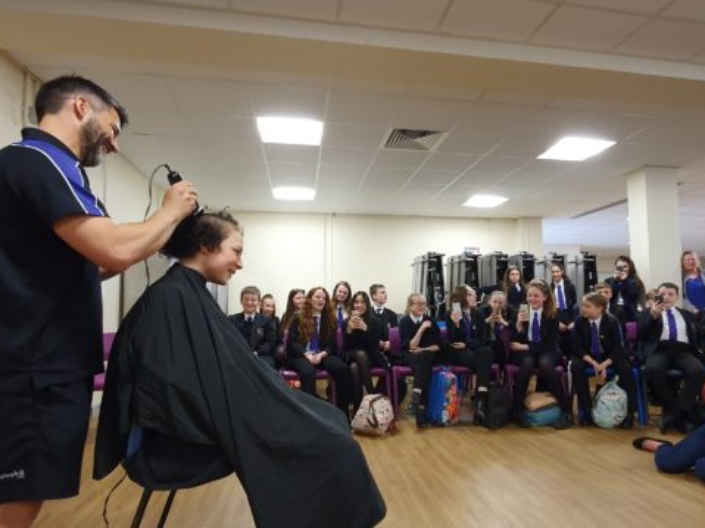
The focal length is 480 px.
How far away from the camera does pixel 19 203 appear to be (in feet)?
3.74

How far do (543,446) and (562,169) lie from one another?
11.9ft

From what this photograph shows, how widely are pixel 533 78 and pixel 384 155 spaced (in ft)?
7.30

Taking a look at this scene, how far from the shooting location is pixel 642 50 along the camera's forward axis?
3193mm

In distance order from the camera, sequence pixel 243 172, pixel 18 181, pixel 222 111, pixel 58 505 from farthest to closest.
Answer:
pixel 243 172 > pixel 222 111 > pixel 58 505 > pixel 18 181

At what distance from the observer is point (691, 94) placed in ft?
11.6

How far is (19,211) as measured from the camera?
3.77 ft

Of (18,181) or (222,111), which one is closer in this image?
(18,181)

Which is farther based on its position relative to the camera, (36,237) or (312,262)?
(312,262)

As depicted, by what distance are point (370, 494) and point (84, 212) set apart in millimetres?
918

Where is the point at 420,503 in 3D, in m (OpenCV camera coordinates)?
(0.35, 1.22, 2.39)

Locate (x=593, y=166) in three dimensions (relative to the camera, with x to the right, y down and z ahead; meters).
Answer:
(2.92, -1.17, 5.61)

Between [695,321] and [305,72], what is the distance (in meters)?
4.33

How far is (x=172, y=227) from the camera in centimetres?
119

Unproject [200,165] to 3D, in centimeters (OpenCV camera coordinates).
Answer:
(-174, -114, 582)

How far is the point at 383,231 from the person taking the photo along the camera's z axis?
339 inches

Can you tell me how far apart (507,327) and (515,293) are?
1168 millimetres

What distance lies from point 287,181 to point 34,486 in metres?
5.65

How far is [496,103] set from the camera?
158 inches

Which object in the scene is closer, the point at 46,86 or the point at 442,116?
the point at 46,86

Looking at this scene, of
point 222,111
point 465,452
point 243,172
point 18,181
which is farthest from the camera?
point 243,172

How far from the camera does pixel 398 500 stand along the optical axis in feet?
8.00

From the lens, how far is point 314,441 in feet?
3.80
